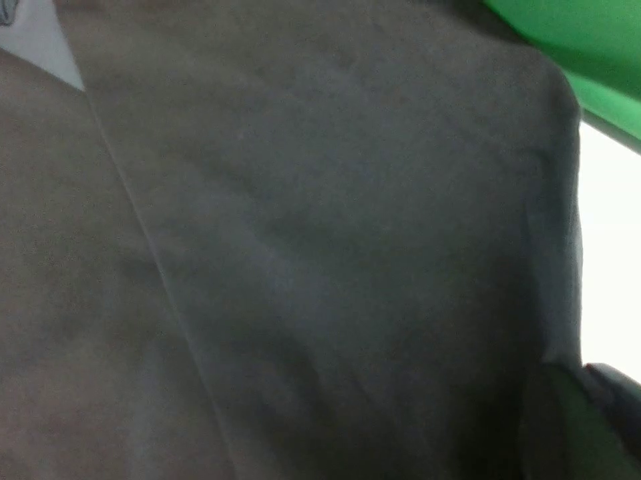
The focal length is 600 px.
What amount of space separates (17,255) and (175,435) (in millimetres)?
92

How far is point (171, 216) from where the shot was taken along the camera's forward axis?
229 millimetres

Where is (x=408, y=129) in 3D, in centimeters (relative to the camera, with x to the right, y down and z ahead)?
(3.3, -4.1, 22.4)

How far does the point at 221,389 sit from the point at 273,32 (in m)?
0.140

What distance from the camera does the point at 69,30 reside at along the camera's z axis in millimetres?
258

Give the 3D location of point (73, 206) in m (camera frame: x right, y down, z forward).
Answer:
(-0.094, -0.013, 0.236)

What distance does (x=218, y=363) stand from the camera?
20.8cm

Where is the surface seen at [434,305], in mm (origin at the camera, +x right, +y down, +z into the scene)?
(39, 22, 205)

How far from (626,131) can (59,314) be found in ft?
0.694

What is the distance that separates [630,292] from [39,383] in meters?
0.203

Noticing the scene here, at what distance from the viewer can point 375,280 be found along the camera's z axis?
21.0 centimetres

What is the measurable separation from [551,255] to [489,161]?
0.134 ft

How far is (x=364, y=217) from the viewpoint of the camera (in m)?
0.217

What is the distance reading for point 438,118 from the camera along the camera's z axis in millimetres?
224

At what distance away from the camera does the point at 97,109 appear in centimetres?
24.7

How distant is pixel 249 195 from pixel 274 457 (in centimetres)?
9.2

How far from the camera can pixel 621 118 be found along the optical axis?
207 mm

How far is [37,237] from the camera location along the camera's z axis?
0.233 metres
